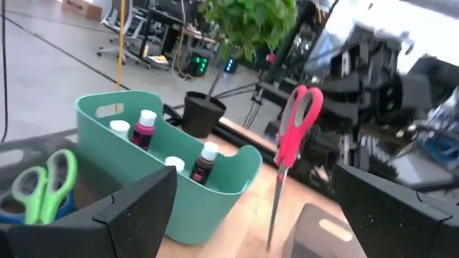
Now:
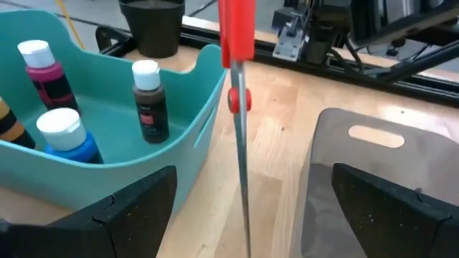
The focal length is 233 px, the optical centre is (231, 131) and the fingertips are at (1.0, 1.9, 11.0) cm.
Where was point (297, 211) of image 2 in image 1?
out of view
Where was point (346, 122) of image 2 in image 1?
[319, 215]
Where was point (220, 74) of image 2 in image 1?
[257, 166]
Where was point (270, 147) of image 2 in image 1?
[265, 222]
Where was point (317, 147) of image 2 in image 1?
[299, 227]
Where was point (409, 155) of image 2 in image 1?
[354, 248]
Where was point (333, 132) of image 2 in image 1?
[310, 219]
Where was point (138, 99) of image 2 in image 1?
[198, 163]
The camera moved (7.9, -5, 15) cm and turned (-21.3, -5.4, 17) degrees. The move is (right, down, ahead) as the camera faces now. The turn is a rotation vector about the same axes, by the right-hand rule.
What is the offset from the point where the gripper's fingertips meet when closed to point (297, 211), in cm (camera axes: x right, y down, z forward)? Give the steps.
In image 1: out of view, so can't triangulate
Depth by eye ≈ 24.0 cm
Right of the camera = (x - centre x) * depth / focal length = (297 - 231) * 24.0 / 233 = 6.8 cm
Down from the camera = (y - centre y) * depth / focal length = (211 - 131) * 24.0 / 233 = 8.2 cm
Offset = (right, down, depth) - fingertips = (6.8, 8.2, 24.0) - (1.0, 1.9, 11.0) = (5.8, 6.3, 13.0) cm
Between the fingers? no
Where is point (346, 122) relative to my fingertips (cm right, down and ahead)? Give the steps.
In image 1: (319, 215)
Lens distortion: small
With the camera's turn undone = (319, 215) rotated by (21.3, 5.4, -17) degrees = (349, 96)
Shift in y = 96 - 122 = -26 px
Pixels from centre = 96 - 131 = -35 px
Depth = (focal length * move down - pixels from centre * move ahead) / shift = (233 * (-5) - (-35) * 15) / (-26) = (-1165 - (-525)) / (-26) = -640 / (-26) = 24.6 cm
Right of the camera ≈ 12.3 cm
Down from the camera ≈ -0.9 cm
Offset = (right, down, depth) - fingertips = (12.3, -0.9, 24.6) - (1.0, 1.9, 11.0) = (11.3, -2.8, 13.6) cm
Between the fingers? no
